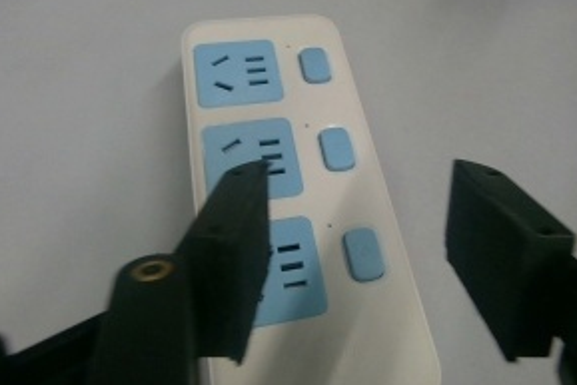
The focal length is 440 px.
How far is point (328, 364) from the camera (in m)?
0.131
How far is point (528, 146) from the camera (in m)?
0.214
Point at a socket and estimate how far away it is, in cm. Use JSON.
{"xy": [238, 72], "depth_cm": 18.0}
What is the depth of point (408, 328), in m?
0.139
